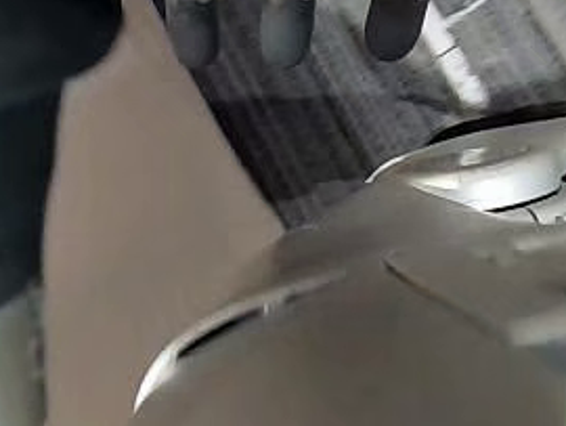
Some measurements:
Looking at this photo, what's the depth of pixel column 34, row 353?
3 inches

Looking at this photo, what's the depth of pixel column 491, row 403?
4 inches

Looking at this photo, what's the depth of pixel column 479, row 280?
5 inches

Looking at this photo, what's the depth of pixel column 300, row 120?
26 inches

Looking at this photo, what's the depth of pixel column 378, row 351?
4 inches

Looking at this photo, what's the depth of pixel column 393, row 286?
5 inches

